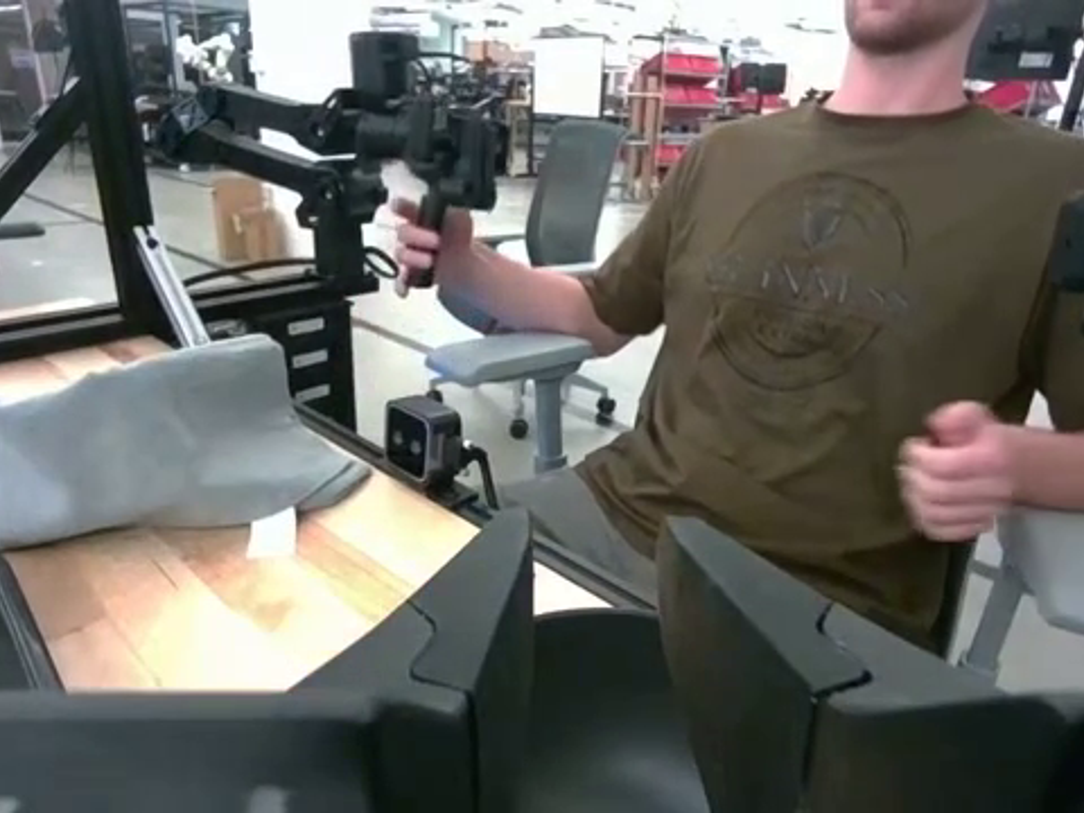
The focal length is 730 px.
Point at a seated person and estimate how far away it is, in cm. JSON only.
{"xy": [863, 294], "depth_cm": 56.4}
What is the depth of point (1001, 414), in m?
0.575
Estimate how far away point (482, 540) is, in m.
0.094
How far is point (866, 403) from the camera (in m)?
0.574
